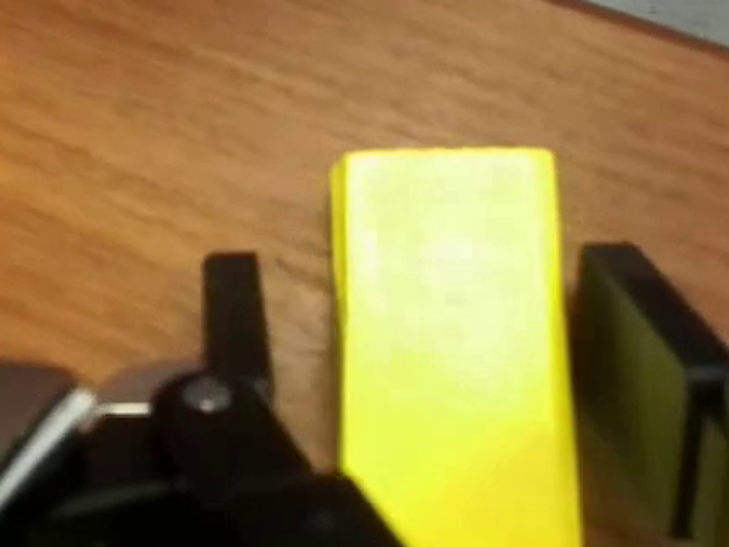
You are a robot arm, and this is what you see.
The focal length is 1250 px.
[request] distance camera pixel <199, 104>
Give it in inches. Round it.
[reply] about 7 inches
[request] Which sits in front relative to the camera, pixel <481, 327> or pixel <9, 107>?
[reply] pixel <481, 327>
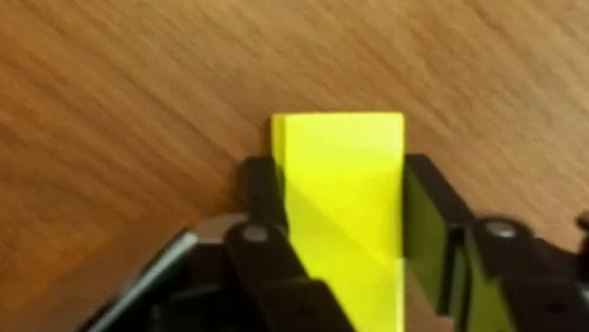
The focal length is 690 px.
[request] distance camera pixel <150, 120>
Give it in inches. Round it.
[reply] about 7 inches
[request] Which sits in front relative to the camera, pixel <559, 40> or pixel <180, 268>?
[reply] pixel <180, 268>
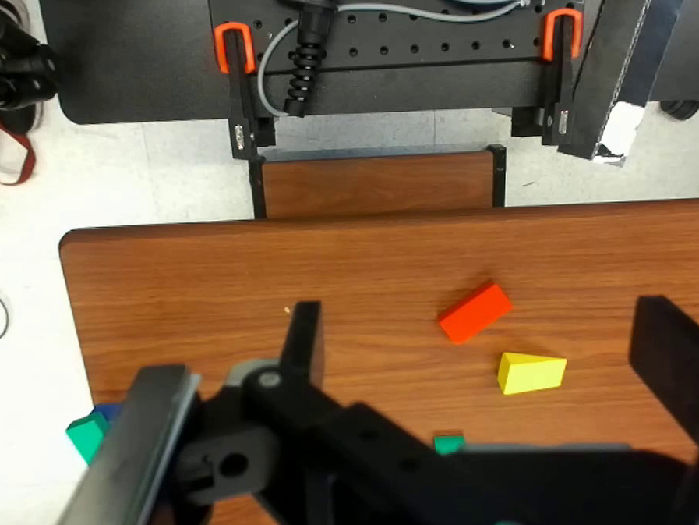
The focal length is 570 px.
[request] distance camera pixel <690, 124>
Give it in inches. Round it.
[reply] about 47 inches
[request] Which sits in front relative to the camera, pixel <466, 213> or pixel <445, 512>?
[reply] pixel <445, 512>
